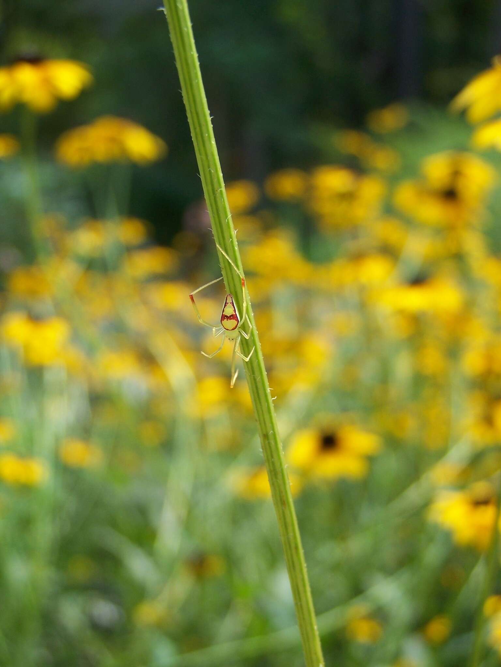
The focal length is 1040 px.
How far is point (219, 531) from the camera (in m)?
0.59
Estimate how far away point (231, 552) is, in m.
0.58
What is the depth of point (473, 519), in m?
0.44
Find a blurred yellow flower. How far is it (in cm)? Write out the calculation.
Pixel: (109, 143)
Edge pixels: (56, 145), (164, 143)
Apparent span = √((164 − 56)² + (145 − 143)²) = 108 px
Real span ≈ 7.0 cm
Depth = focal length × real span ÷ apparent span = 1040 × 7.0 ÷ 108 = 67.4 cm
